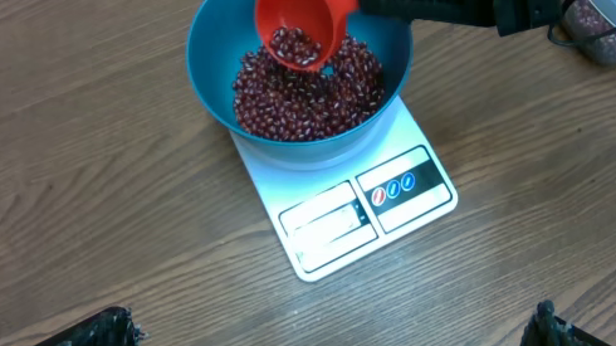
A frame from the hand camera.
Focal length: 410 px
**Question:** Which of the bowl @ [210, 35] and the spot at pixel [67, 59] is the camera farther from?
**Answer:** the spot at pixel [67, 59]

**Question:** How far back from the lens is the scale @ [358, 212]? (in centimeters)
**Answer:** 34.3 centimeters

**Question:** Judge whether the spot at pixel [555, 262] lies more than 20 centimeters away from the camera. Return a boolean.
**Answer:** true

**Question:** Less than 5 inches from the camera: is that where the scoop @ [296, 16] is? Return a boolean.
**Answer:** false

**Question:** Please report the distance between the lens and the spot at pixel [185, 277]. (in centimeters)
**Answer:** 35.4 centimeters

